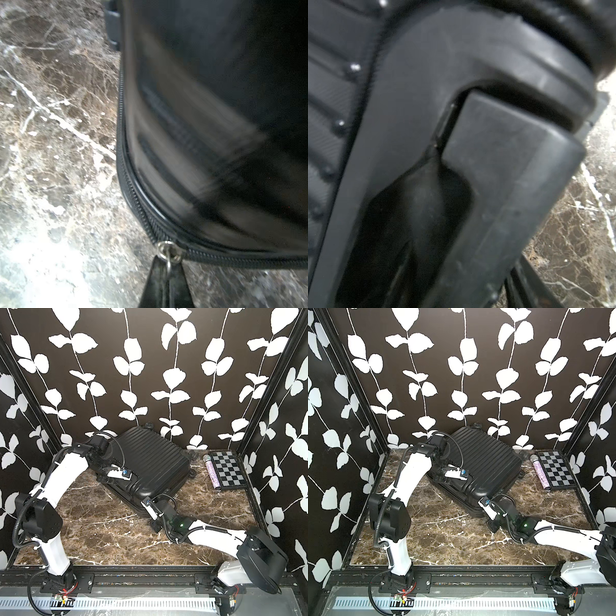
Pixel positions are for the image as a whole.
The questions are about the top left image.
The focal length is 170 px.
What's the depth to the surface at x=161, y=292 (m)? 0.064 m
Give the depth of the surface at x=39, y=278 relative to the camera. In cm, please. 16.8 cm
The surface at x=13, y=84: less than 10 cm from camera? no
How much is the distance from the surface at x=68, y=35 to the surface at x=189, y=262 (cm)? 36.2 cm
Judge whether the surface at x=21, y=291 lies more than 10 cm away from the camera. yes
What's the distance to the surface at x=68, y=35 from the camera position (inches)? 11.8 in
